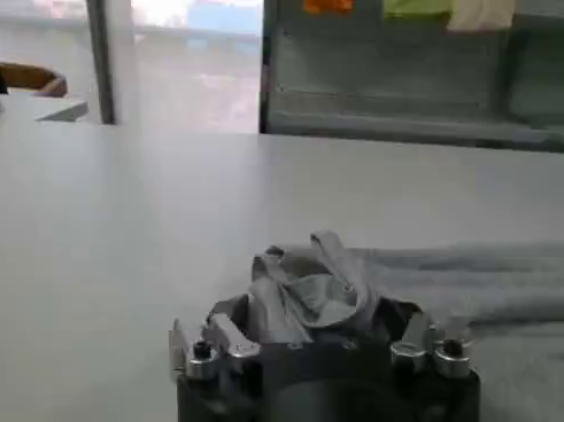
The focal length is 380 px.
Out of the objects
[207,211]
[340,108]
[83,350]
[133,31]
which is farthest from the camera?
[133,31]

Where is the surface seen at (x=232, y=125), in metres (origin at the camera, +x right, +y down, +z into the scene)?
(-0.223, -0.386, 1.724)

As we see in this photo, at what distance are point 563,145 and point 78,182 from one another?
4.374 ft

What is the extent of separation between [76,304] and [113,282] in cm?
2.5

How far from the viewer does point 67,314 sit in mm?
214

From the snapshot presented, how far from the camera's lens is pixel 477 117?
1.28 m

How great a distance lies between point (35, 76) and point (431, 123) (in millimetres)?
1501

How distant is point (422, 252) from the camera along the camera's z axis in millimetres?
290

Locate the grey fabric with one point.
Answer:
(309, 292)

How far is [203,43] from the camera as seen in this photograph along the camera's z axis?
5.233 feet

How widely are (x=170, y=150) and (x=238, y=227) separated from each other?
9.32 inches

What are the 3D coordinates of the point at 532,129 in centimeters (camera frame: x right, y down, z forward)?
(82.0, -26.9, 121.2)

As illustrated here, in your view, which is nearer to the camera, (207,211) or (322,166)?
(207,211)

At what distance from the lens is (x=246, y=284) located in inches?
9.82

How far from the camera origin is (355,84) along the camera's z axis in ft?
4.82

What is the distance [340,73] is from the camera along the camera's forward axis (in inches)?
57.13

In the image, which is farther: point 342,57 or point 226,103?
point 226,103

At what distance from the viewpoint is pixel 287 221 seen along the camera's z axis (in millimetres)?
338
